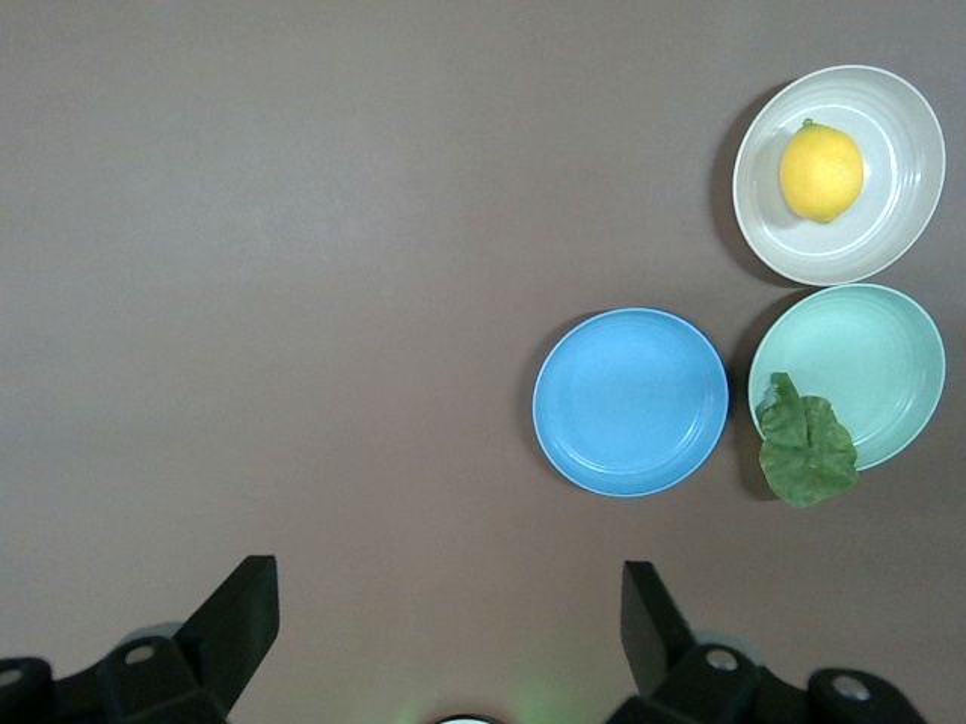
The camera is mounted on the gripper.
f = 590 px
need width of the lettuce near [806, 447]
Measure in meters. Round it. 0.09 m wide.
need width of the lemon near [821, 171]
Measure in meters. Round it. 0.07 m wide.
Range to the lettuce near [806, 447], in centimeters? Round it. It's about 59 cm away.
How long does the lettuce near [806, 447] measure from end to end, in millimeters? Looks like 141 mm.
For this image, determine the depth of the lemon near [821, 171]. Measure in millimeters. It's roughly 504 mm from the lens.
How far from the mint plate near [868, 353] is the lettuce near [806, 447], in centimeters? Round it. They're about 12 cm apart.
